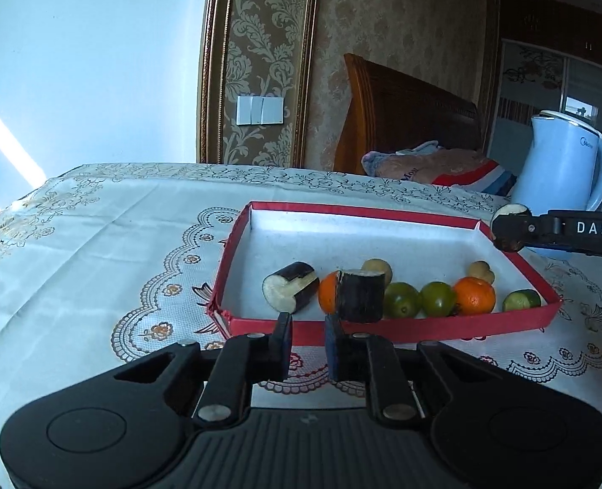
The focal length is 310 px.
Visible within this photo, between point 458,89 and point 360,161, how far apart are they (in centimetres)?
151.7

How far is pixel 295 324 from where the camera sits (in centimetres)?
20.1

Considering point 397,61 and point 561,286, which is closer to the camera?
point 561,286

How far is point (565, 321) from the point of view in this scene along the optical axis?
25.6 cm

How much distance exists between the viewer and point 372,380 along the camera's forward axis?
2.87 inches

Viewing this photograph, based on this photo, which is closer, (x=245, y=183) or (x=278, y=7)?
(x=245, y=183)

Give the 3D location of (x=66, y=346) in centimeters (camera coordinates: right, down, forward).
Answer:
(-17.9, 7.8, 18.2)

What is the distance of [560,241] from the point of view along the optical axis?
0.136 meters

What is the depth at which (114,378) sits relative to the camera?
0.223 ft

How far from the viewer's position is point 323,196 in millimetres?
502

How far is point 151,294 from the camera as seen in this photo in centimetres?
25.3

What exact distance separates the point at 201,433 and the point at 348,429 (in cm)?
2.9

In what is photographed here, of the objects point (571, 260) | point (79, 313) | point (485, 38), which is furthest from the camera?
point (485, 38)

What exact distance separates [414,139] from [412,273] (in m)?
1.395

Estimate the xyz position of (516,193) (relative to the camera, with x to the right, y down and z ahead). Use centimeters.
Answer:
(37.5, -8.8, 45.1)

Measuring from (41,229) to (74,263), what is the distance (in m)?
0.133

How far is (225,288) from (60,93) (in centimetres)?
76.8

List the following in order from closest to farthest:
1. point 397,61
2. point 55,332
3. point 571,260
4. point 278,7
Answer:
point 55,332 < point 571,260 < point 278,7 < point 397,61

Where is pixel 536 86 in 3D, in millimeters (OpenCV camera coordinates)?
(2600, -1758, 2440)

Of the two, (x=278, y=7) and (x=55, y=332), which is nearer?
(x=55, y=332)

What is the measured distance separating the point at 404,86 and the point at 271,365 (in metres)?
1.610

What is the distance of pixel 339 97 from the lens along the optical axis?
3.954ft

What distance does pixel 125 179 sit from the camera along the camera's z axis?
1.661 ft
